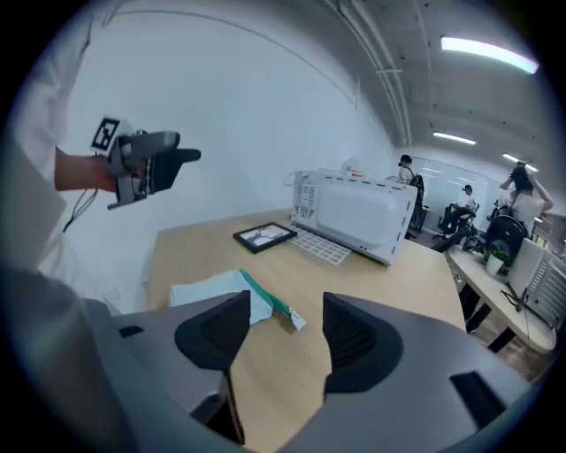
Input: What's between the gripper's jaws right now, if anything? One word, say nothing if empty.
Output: Nothing
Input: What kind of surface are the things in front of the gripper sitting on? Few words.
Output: A light wooden tabletop
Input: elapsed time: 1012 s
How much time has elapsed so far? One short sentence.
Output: 1012 seconds have elapsed.
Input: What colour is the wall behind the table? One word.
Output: White
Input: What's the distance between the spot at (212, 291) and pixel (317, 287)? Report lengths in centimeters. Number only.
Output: 23.0
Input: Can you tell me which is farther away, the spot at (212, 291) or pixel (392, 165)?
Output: pixel (392, 165)
